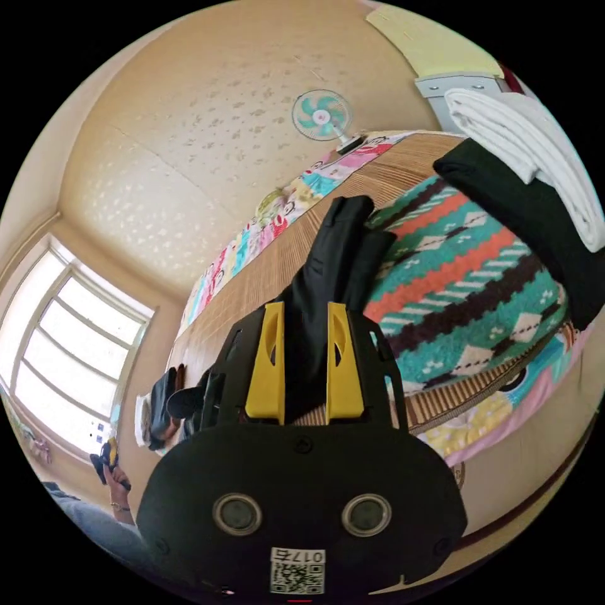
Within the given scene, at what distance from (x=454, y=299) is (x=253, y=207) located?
1.618m

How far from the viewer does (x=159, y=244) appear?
1.458m

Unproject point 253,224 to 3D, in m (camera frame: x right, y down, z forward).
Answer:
(-0.398, -0.707, 1.329)

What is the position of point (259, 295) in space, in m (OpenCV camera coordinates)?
(-0.154, -0.050, 0.635)

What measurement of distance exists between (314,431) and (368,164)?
92.9cm

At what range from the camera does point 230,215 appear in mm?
1396

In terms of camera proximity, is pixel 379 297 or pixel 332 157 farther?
pixel 332 157

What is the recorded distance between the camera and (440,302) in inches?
6.76

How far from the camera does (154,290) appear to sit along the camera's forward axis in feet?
5.844

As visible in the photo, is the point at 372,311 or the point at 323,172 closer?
the point at 372,311

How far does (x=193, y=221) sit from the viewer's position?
1.369 metres

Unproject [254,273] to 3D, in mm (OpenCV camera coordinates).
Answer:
(-219, -164, 784)

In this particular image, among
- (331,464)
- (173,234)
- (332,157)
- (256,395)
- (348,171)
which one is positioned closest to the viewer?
(331,464)

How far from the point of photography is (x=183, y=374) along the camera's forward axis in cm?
82.2

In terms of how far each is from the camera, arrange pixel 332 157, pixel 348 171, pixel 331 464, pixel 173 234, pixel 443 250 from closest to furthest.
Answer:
pixel 331 464
pixel 443 250
pixel 348 171
pixel 332 157
pixel 173 234

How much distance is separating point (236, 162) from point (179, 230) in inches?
34.09

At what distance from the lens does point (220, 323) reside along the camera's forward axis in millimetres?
772

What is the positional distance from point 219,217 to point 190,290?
1.062 metres

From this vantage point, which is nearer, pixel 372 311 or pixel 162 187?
pixel 372 311

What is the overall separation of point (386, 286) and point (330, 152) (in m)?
1.456

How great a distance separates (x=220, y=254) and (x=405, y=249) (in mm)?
1761

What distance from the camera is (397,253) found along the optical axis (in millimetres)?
248

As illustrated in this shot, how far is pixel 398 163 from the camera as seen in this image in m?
0.458
